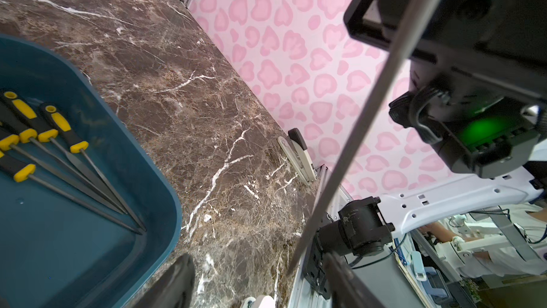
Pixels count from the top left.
right shift needed to reach the thin grey shaft at pixel 42,182? Write 1 for yes and 0 for no.
0
the depth at the thin grey shaft at pixel 42,182 in cm?
It's roughly 19.7cm from the lens.
